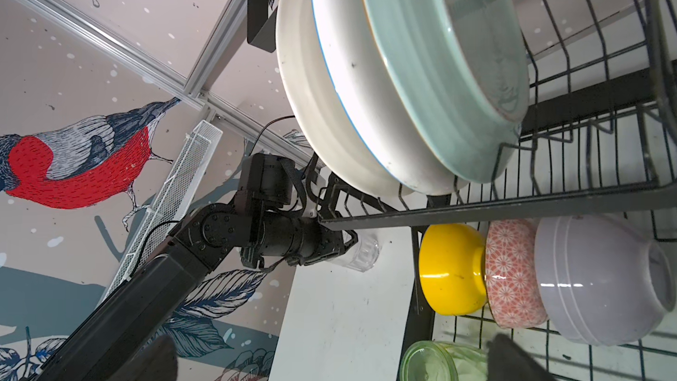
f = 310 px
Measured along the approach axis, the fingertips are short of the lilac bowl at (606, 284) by 11.1 cm.
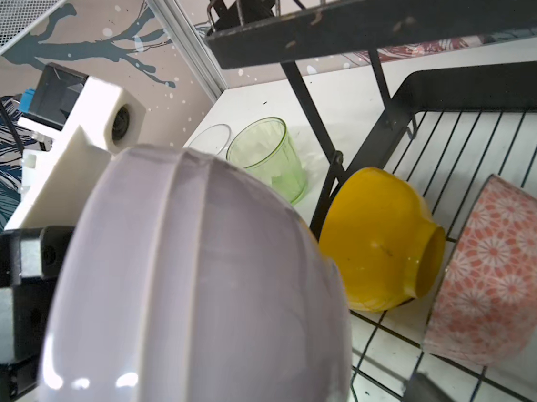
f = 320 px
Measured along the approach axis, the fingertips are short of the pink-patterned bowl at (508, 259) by 7.0 cm.
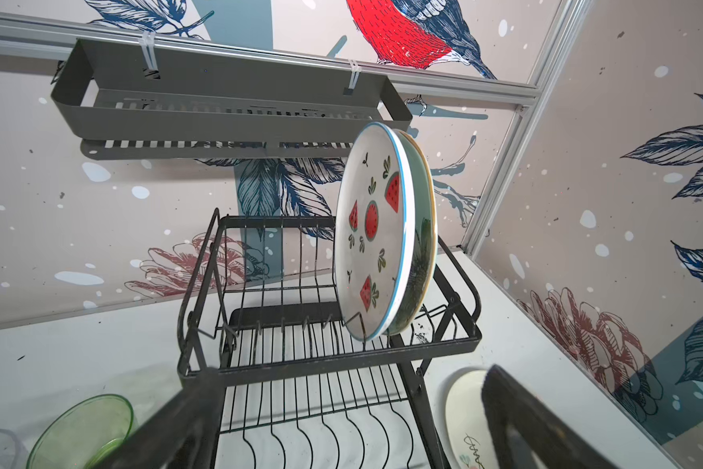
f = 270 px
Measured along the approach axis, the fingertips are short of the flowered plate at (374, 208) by 19.3 cm.
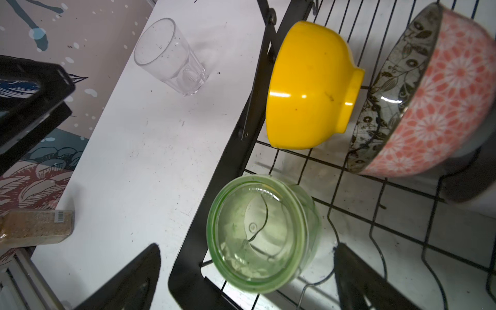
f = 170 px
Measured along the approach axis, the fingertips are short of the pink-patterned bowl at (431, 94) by 2.8 cm.
